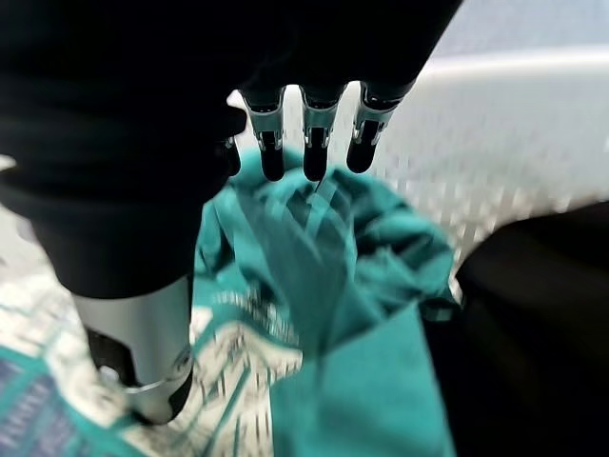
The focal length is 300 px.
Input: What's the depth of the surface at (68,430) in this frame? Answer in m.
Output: The surface at (68,430) sits about 0.158 m away.
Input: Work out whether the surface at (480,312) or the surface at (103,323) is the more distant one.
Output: I think the surface at (480,312).
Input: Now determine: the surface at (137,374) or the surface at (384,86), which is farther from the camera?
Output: I think the surface at (384,86).
